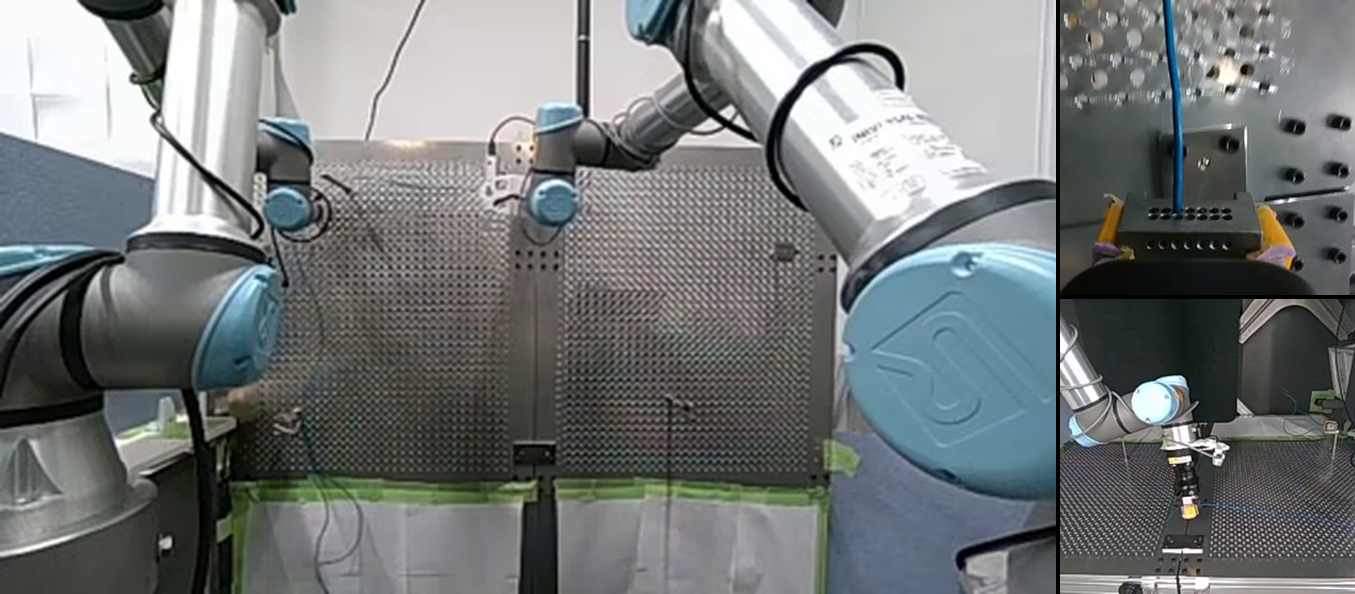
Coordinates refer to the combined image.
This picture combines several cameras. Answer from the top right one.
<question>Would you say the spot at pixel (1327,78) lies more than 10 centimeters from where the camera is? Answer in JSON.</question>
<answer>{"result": true}</answer>
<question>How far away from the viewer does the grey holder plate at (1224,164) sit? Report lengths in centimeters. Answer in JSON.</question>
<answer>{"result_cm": 22.5}</answer>
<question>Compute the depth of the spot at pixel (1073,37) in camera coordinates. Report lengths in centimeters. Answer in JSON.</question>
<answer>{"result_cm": 19.4}</answer>
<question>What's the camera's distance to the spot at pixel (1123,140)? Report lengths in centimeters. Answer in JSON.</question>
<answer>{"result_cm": 21.1}</answer>
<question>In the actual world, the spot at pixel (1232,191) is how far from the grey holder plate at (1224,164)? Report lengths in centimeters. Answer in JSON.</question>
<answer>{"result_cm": 1.8}</answer>
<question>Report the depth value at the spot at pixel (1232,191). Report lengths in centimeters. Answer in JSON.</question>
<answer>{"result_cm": 23.0}</answer>
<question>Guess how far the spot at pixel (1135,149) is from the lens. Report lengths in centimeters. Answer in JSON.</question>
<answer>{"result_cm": 21.4}</answer>
